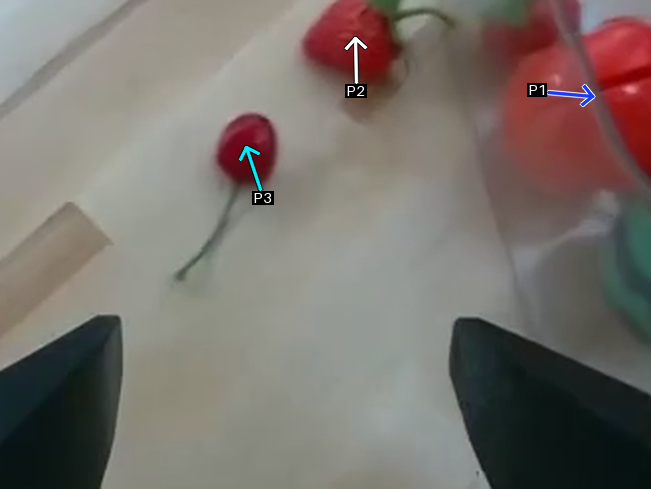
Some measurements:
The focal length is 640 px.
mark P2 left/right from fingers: Right by 3 cm.
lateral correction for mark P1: Right.
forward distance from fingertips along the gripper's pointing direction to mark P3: 12 cm.
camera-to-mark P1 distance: 18 cm.
